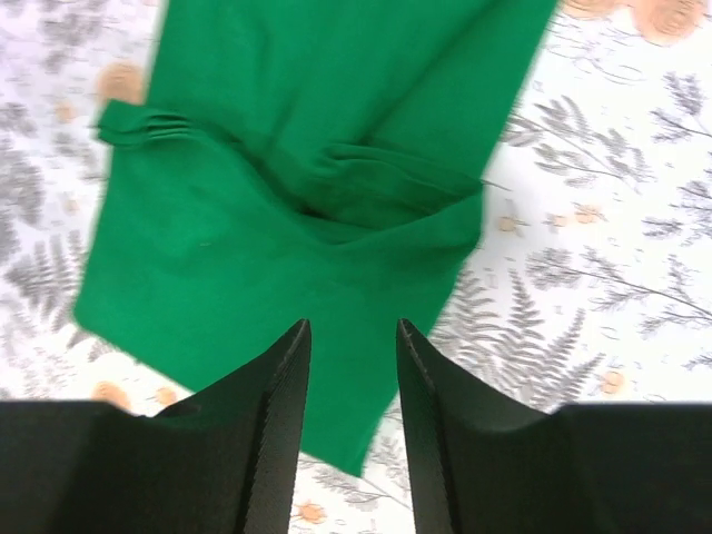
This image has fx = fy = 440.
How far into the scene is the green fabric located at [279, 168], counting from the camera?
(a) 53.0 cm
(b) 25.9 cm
(b) 25.9 cm
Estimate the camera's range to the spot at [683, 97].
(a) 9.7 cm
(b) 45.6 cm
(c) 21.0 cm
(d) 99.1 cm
(c) 21.0 cm
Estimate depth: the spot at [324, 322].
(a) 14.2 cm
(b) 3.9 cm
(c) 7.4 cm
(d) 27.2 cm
(d) 27.2 cm
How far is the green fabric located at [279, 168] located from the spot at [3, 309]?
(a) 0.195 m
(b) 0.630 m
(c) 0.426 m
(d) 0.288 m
(d) 0.288 m
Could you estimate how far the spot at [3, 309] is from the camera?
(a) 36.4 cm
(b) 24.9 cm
(a) 36.4 cm
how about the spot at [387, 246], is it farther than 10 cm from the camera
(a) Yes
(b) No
(a) Yes
